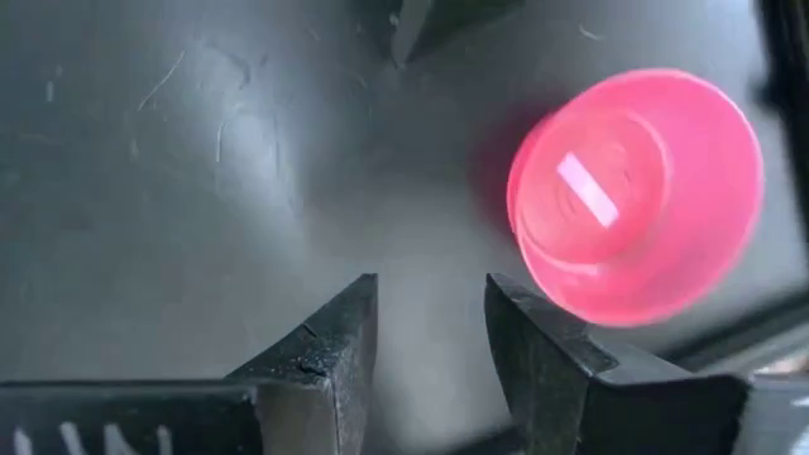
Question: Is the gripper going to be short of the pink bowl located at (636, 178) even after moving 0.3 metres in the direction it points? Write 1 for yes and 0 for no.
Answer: 0

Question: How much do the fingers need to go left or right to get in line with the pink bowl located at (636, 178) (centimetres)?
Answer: 12.5 right

